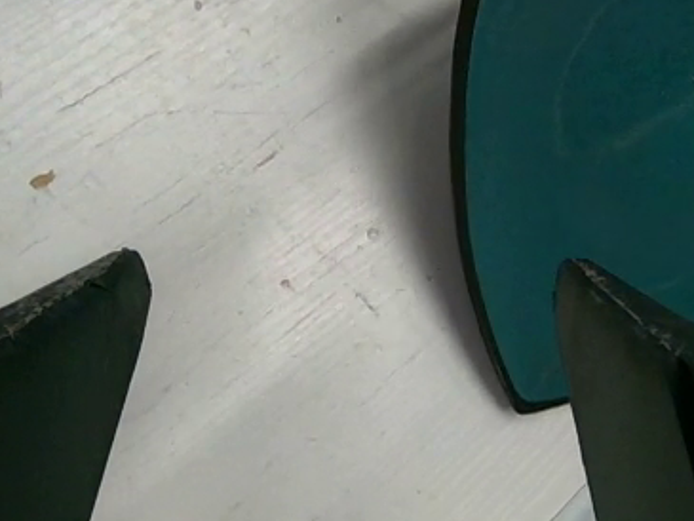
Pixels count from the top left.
<question>Estimate depth: point (518, 52). (Unit: inches)</question>
<answer>8.7 inches.</answer>
<question>Given point (25, 37) and point (481, 409), return the one closer to the camera.</question>
<answer>Point (25, 37).</answer>
<question>the depth at point (236, 244)? (Unit: inches)</question>
<answer>9.5 inches.</answer>
<question>Find the depth of point (432, 364). (Unit: inches)</question>
<answer>10.6 inches.</answer>
<question>dist point (565, 244) to point (653, 177)? (Unit: inches)</question>
<answer>1.6 inches.</answer>
